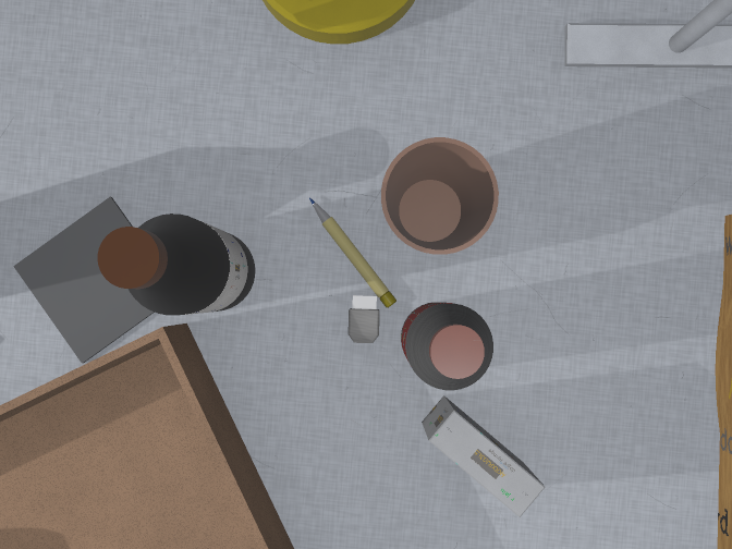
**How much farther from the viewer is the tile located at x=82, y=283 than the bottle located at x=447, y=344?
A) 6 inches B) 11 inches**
A) 6 inches

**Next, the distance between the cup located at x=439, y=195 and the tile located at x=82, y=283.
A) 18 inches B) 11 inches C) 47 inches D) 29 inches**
B) 11 inches

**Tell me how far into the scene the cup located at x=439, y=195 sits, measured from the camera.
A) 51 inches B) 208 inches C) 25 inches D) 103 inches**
C) 25 inches

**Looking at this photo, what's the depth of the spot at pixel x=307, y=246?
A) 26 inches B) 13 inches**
A) 26 inches

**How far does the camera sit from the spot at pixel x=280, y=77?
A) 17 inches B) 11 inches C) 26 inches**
C) 26 inches

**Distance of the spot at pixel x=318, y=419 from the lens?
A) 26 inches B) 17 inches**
A) 26 inches

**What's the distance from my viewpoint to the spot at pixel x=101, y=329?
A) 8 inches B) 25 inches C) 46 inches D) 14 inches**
B) 25 inches

